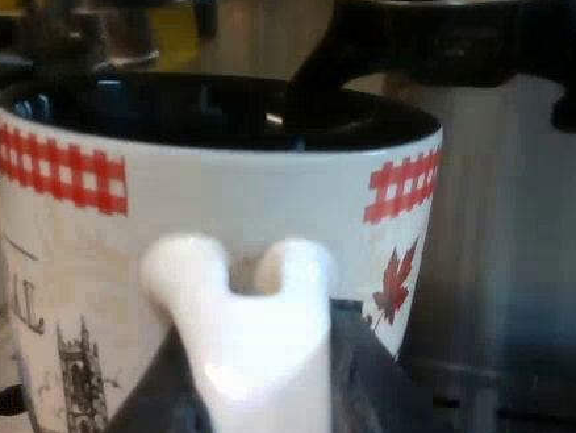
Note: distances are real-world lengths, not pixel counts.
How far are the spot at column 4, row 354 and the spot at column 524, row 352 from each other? 21.6 centimeters.
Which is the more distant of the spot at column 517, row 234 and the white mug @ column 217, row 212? The spot at column 517, row 234.
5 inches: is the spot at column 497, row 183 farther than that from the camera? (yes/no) Yes.
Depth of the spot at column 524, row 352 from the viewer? 30.6 centimeters.
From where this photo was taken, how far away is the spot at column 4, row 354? 34.7 centimeters.
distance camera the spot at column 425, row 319 31.3 centimeters.
